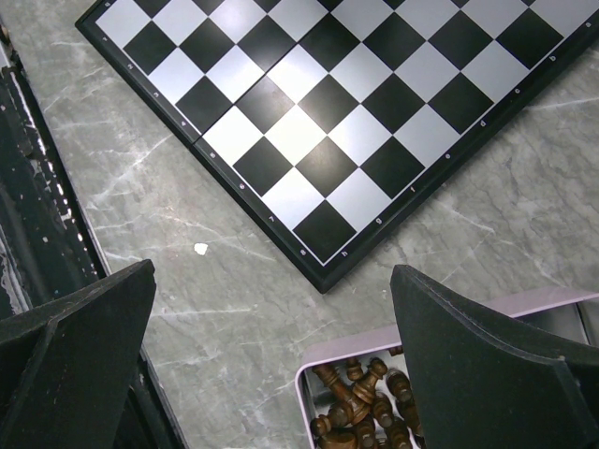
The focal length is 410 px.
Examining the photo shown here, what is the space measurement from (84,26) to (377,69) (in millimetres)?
227

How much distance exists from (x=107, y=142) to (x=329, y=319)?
0.723 ft

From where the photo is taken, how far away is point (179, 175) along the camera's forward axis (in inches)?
12.14

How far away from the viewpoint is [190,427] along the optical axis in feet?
0.966

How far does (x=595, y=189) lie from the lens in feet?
0.921

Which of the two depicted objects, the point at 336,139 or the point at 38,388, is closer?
the point at 38,388

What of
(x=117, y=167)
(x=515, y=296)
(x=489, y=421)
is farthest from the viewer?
(x=117, y=167)

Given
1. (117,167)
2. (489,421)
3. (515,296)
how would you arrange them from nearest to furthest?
(489,421), (515,296), (117,167)

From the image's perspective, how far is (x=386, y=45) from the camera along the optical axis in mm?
284

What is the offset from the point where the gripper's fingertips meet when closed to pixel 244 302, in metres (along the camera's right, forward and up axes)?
(-0.030, 0.148, -0.039)

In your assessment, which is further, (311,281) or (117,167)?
(117,167)

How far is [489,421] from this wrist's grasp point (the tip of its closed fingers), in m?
0.087

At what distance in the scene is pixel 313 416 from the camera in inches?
10.83

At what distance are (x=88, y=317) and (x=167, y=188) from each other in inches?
8.71

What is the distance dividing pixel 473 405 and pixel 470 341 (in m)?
0.013

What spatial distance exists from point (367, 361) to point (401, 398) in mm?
32

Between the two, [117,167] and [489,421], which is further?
[117,167]

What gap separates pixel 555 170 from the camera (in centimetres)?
28.4

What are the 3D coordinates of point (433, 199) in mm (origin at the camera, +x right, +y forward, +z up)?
(95, 290, 18)

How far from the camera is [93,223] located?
1.024 ft

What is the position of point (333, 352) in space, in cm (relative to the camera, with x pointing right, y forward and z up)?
(2.1, 25.2, -7.9)

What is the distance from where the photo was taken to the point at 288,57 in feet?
0.949

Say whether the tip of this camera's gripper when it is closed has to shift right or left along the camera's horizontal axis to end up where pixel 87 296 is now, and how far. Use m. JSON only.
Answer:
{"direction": "left", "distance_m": 0.045}

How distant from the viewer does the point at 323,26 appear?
11.36 inches

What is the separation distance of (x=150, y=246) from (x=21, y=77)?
18.4 centimetres

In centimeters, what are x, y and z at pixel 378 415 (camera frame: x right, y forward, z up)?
(5.1, 26.6, -12.5)

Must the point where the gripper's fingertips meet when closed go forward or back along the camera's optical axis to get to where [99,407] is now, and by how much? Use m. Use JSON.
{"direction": "back", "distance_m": 0.044}
